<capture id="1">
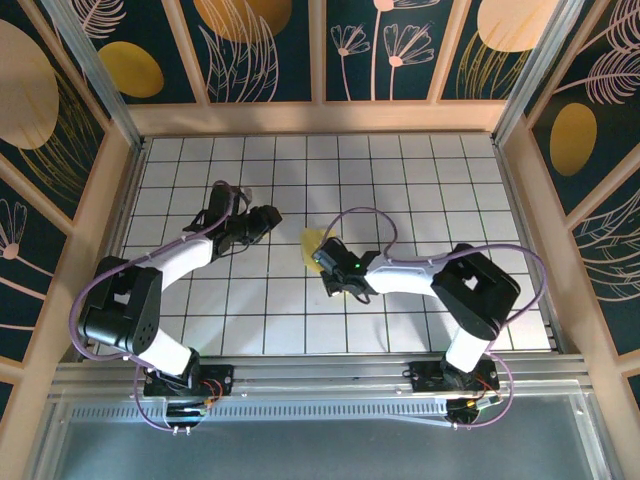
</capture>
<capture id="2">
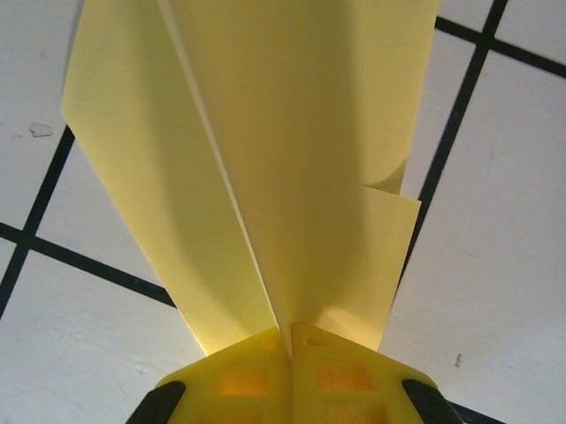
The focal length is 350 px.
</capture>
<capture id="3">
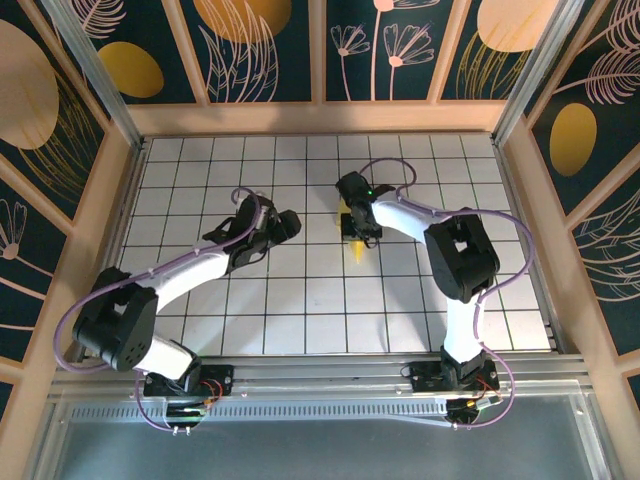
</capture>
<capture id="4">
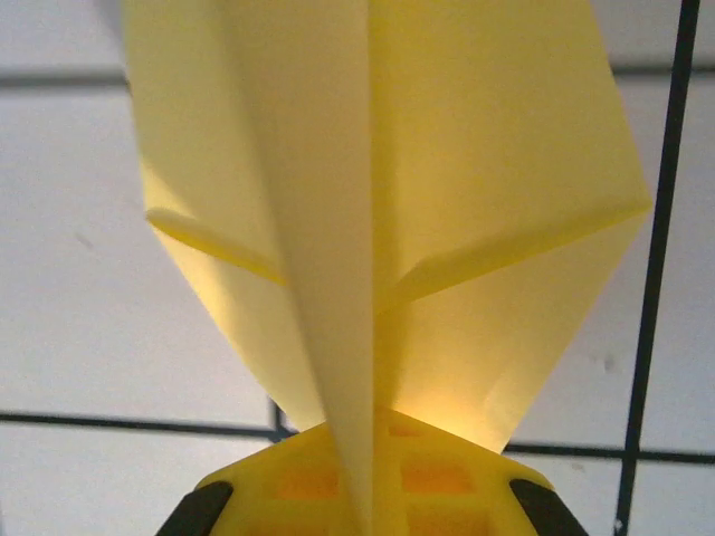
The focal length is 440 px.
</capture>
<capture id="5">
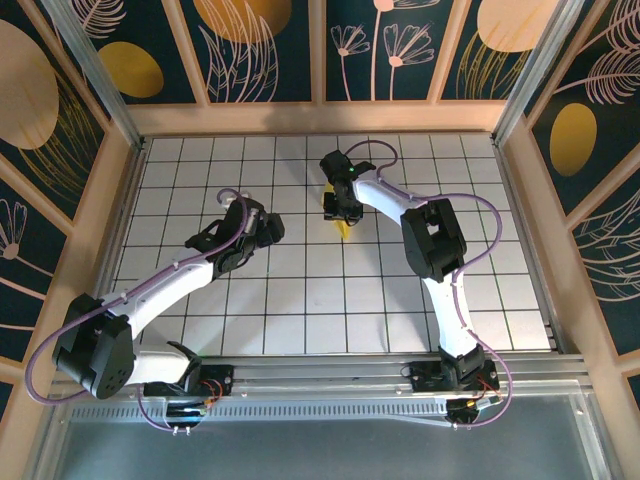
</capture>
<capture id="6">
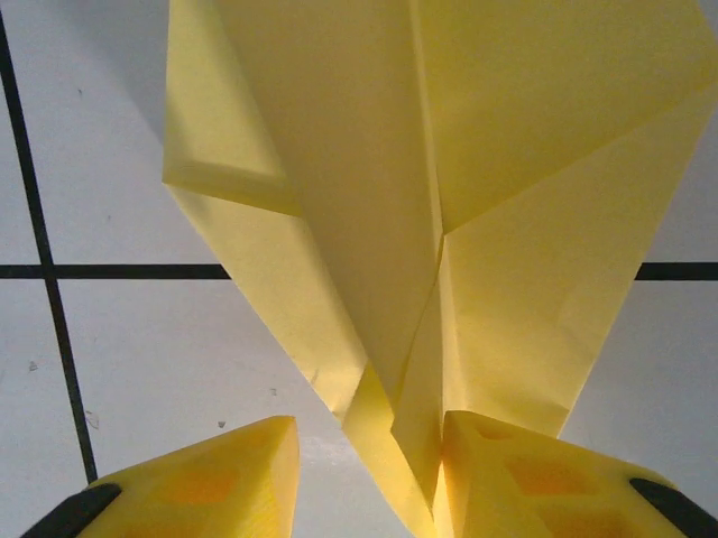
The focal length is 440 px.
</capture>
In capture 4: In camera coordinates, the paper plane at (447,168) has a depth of 0.108 meters.
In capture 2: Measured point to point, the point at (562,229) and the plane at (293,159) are 0.078 meters apart.
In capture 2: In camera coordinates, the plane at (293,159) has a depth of 0.094 meters.
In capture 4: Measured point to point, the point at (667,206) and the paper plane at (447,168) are 0.056 meters apart.
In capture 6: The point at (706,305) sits 0.095 meters from the camera.
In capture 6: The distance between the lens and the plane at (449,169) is 0.094 meters.
